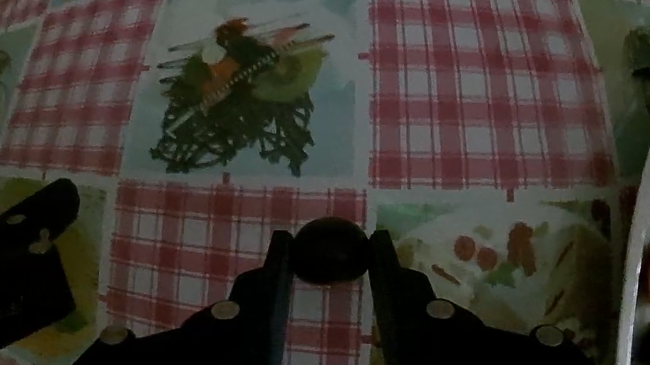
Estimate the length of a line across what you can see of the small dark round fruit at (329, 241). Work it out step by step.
Physical span ≈ 2.2 cm
Opposite edges: (329, 217), (329, 284)
Span in the image = 284 - 217 = 67 px
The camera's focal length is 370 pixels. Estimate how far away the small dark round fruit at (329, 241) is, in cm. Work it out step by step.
Depth = focal length × physical span / span in the image = 370 × 2.2 / 67 = 12.1 cm
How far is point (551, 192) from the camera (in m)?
0.140
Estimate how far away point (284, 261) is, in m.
0.104
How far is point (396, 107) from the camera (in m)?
0.160
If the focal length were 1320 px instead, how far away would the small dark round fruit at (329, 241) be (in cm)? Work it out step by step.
Depth = focal length × physical span / span in the image = 1320 × 2.2 / 67 = 43.3 cm
